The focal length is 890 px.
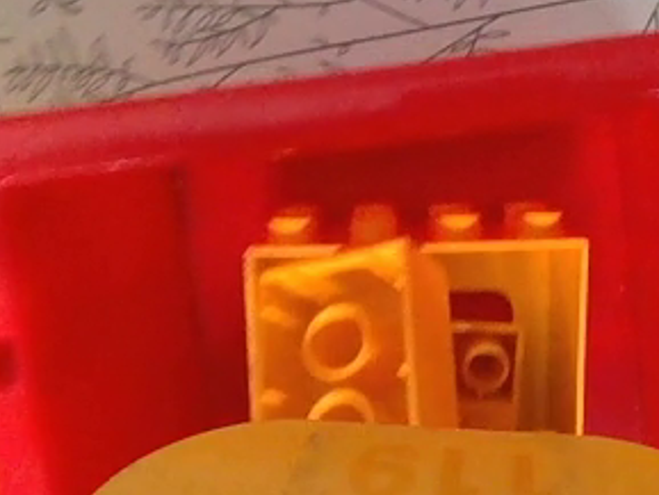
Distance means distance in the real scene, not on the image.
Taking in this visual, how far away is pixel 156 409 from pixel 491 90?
8.7cm

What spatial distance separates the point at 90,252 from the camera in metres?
0.15

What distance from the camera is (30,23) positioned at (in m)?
0.20

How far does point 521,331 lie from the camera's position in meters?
0.17

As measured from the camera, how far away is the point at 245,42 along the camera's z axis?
0.652 feet

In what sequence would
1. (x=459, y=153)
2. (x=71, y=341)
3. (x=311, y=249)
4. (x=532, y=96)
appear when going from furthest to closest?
(x=459, y=153) > (x=311, y=249) > (x=71, y=341) > (x=532, y=96)

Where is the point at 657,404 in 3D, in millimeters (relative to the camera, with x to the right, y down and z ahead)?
(69, 33, 183)

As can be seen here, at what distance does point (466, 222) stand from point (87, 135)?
7.1cm

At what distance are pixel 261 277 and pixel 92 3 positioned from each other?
8.1 centimetres

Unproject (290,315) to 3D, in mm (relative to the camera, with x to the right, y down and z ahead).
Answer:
(-7, 12, 163)

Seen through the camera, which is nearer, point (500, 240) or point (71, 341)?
point (71, 341)

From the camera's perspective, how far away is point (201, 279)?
0.20 m

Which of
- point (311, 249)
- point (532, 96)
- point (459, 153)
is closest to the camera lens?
point (532, 96)

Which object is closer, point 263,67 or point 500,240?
point 500,240

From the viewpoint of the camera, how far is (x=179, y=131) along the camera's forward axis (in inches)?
4.85

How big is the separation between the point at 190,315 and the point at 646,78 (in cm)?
11.1

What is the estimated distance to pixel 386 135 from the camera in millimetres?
122

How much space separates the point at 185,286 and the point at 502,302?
0.217 ft

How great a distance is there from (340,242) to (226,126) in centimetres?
5.1

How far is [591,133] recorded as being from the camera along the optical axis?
0.19 metres

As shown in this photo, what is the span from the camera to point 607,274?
0.628ft

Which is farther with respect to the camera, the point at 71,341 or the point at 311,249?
the point at 311,249

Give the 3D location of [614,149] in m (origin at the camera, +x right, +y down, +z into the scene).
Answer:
(0.061, -0.021, 0.185)
